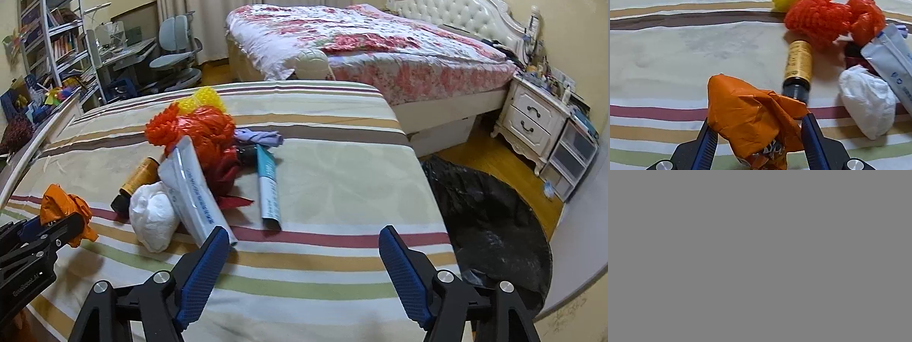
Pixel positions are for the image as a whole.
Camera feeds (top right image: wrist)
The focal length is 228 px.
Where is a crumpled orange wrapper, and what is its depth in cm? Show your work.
Location: (756, 123)
Endpoints: (739, 160), (765, 89)
Size in the image = sqrt((765 - 739)^2 + (160 - 89)^2) = 76 px
Real size ≈ 3.3 cm
Depth = focal length * real size / size in the image = 228 * 3.3 / 76 = 9.9 cm
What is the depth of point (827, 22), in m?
0.195
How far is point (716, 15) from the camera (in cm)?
27.9
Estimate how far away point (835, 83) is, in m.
0.201
